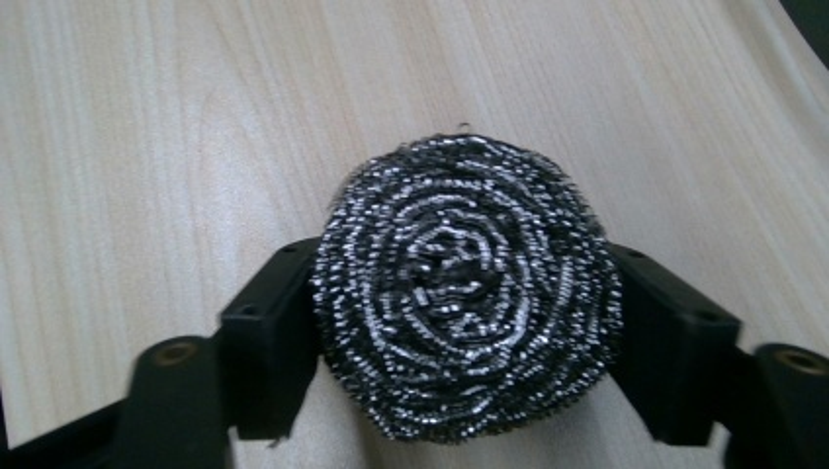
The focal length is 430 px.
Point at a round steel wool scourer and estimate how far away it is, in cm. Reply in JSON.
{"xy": [464, 280], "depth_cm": 7.0}
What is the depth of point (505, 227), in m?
0.071
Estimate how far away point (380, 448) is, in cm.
10.4
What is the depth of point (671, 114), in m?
0.118
